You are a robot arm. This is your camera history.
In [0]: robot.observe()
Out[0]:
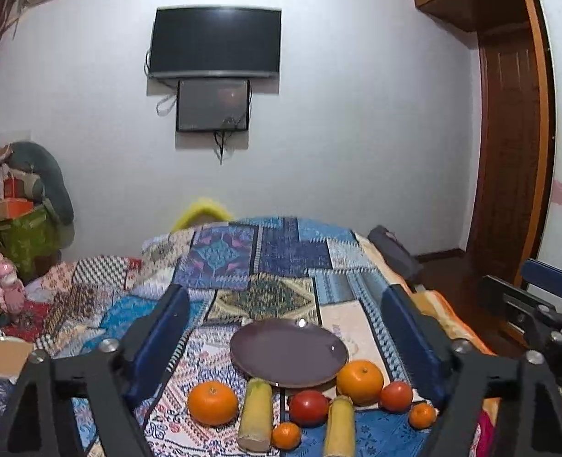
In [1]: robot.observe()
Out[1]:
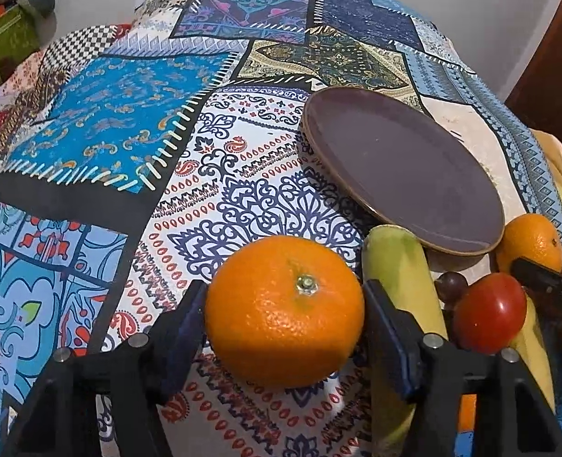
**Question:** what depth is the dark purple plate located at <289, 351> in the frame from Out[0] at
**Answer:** Around 0.45m.

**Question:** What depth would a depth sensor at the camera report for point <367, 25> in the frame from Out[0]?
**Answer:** Around 1.45m.

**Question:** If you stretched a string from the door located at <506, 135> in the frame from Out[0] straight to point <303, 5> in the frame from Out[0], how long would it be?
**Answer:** Around 1.75m.

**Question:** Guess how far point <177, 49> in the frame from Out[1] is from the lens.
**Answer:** Around 0.31m.

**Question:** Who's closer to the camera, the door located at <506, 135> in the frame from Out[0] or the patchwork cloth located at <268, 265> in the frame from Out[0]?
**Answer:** The patchwork cloth.

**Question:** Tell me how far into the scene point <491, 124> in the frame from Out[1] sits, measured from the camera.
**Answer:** Around 0.28m.

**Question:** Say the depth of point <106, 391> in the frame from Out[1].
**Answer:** Around 0.06m.

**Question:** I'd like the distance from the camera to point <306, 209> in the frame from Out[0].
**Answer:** Around 1.74m.

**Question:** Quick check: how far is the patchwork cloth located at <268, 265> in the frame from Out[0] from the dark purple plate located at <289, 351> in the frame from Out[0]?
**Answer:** Around 0.31m.

